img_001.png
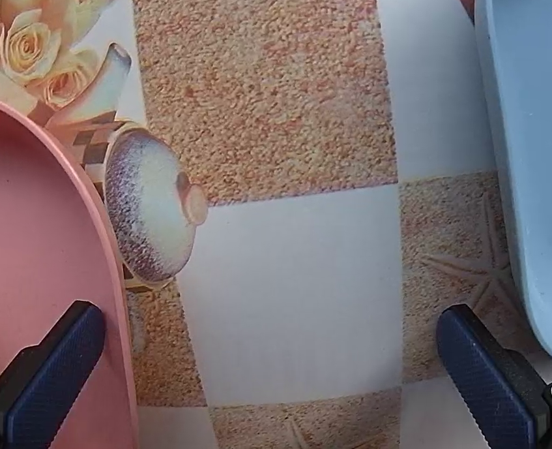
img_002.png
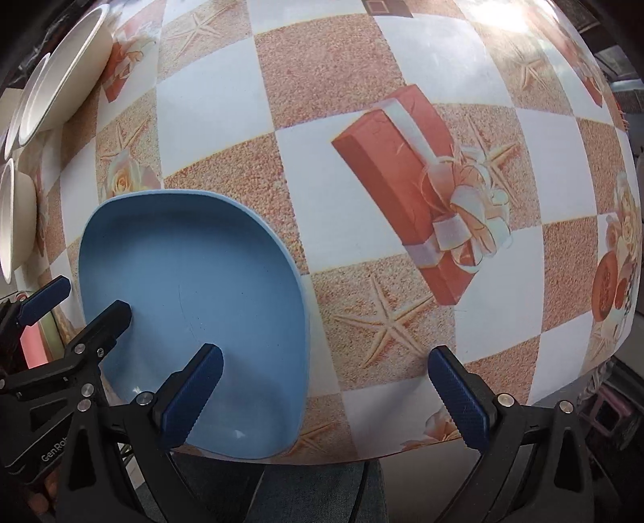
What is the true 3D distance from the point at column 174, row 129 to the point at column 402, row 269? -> 0.14m
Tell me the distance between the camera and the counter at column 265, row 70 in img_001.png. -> 0.10m
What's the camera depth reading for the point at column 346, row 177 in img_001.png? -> 0.10m
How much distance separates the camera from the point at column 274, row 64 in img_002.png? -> 0.09m
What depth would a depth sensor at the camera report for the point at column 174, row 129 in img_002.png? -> 0.10m
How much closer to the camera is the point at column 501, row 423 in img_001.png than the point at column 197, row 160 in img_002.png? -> 0.03m
